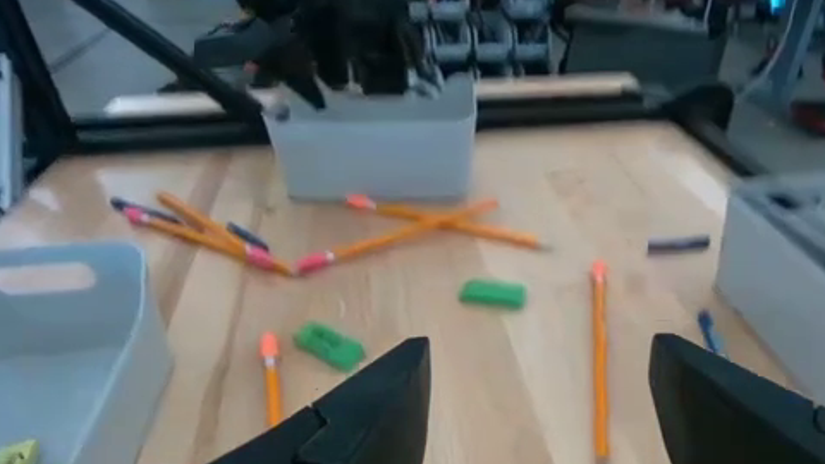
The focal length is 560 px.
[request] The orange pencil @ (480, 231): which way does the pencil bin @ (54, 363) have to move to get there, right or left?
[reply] right
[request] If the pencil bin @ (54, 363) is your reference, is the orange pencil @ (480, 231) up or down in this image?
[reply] up
